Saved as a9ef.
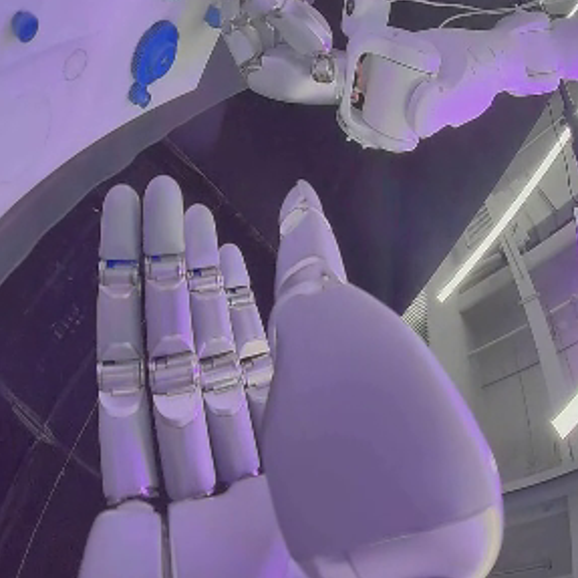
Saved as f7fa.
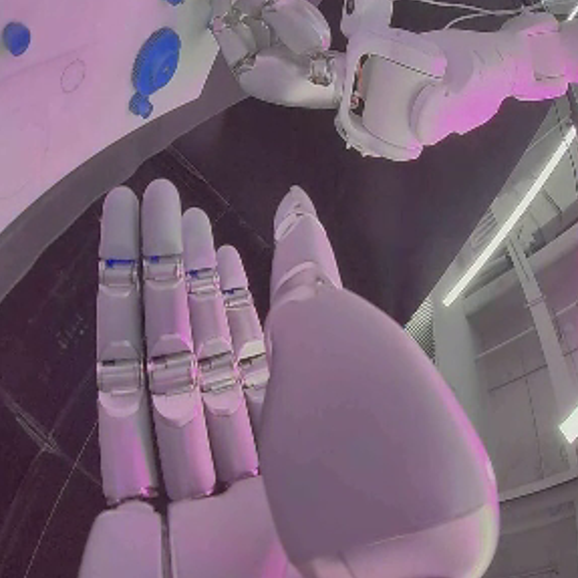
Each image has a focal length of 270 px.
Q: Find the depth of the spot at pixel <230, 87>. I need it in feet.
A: 1.6 feet
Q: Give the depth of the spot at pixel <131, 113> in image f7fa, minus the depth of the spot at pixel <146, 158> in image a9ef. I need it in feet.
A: -1.7 feet
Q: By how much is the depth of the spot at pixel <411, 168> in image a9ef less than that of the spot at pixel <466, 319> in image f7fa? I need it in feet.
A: 4.3 feet
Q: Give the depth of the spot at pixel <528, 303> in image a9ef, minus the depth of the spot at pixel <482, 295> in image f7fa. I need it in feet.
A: -1.8 feet
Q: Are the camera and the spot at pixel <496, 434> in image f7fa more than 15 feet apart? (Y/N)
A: N
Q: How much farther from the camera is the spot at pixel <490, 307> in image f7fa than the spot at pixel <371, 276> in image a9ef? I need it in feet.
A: 3.6 feet
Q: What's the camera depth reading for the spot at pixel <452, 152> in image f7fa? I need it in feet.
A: 3.5 feet
